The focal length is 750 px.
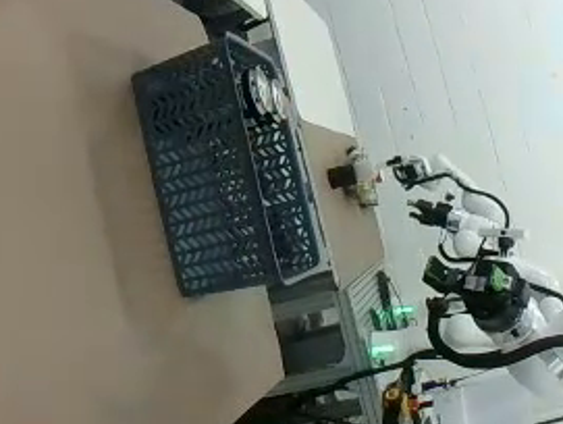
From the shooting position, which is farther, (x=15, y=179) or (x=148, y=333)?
(x=148, y=333)

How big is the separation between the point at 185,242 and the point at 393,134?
401.4 centimetres

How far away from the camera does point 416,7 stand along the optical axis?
188.53 inches

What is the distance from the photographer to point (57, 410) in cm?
58.1

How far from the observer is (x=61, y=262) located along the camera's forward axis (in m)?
0.647

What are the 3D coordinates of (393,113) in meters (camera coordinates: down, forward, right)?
(-0.644, 4.781, 0.717)

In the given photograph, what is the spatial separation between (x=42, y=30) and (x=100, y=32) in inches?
5.29

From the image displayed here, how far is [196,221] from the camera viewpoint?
0.870 meters

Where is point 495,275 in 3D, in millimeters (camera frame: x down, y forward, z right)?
(82, 980, 288)

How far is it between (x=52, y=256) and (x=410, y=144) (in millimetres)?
4250

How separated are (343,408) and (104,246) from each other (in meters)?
2.288

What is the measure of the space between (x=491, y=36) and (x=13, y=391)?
4554 mm

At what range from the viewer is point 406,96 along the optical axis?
15.650 feet

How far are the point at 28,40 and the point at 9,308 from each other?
0.268 m

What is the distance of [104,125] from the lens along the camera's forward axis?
0.795m

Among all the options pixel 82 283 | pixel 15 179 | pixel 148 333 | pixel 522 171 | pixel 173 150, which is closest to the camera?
pixel 15 179

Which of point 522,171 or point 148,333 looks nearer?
point 148,333

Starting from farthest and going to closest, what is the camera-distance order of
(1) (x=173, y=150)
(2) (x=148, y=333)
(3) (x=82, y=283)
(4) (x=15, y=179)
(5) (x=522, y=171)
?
(5) (x=522, y=171) > (1) (x=173, y=150) > (2) (x=148, y=333) > (3) (x=82, y=283) > (4) (x=15, y=179)

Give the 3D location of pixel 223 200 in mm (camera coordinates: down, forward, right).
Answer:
(-14, 860, -67)

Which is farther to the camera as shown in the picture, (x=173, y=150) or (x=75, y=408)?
(x=173, y=150)

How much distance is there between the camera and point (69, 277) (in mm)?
655

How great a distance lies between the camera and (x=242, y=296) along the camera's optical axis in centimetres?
108.1

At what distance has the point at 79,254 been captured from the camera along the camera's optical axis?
68.5cm
